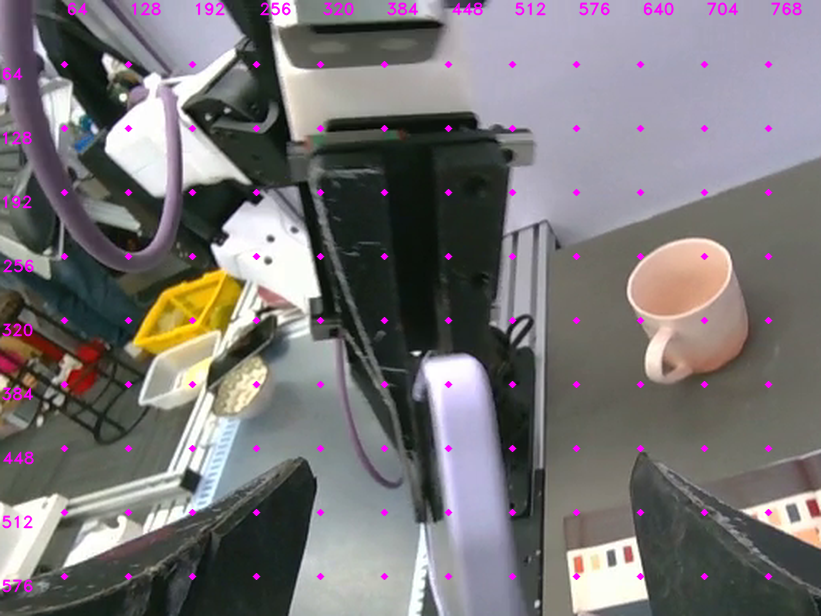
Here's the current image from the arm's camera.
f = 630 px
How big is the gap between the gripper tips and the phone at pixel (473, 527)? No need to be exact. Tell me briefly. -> The gap between the jaw tips and the phone at pixel (473, 527) is about 28 millimeters.
